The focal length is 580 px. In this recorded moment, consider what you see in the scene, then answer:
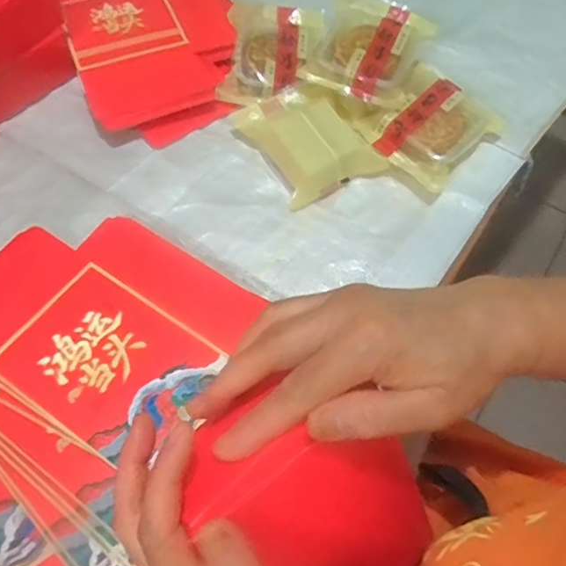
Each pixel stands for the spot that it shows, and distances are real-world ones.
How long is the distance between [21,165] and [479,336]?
18.82 inches

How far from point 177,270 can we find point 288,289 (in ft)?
0.32

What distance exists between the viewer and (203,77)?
599mm

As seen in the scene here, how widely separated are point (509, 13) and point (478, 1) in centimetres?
4.6

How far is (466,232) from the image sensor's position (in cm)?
55.4

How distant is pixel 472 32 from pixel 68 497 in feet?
2.11

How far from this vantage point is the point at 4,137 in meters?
0.59

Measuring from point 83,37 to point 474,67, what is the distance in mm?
434

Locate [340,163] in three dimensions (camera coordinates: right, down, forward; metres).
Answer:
(0.055, -0.114, 0.547)

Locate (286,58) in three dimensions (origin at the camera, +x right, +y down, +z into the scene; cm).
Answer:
(0.3, -23.7, 60.1)

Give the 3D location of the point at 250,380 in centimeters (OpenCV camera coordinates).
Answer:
(-1.6, 4.8, 28.9)

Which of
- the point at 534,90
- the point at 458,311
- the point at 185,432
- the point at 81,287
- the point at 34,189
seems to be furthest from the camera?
the point at 534,90

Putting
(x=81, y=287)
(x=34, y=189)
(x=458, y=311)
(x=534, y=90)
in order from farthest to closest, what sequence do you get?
(x=534, y=90)
(x=34, y=189)
(x=81, y=287)
(x=458, y=311)

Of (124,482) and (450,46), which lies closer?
(124,482)

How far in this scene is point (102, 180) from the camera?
56.3cm

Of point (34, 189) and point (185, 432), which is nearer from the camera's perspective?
point (185, 432)

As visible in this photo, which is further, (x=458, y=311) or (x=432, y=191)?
(x=432, y=191)

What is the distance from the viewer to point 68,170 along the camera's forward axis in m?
0.57

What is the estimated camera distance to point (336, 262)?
0.53 m

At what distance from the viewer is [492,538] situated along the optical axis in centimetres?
27.3

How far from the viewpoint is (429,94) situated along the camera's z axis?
22.75 inches

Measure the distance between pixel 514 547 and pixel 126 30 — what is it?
1.930ft

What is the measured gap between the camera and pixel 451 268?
53.8cm
